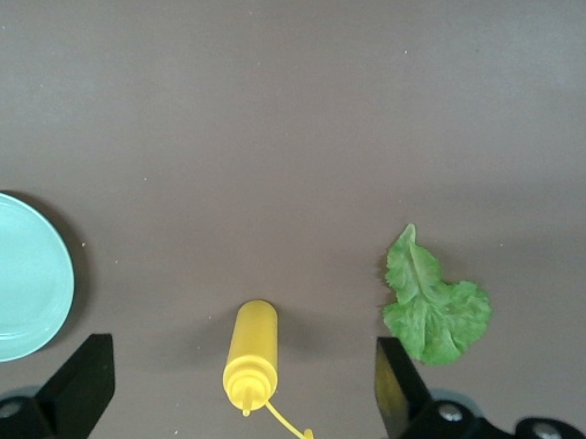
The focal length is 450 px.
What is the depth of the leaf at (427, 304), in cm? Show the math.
Physical span ≈ 13.4 cm
Endpoints: (387, 267), (469, 344)
Span in the image = sqrt((469 - 387)^2 + (344 - 267)^2) = 112 px
Distance from the camera = focal length * physical span / span in the image = 450 * 13.4 / 112 = 53.8 cm
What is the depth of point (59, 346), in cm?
52.8
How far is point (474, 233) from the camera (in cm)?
50.6
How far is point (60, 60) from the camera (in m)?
0.483
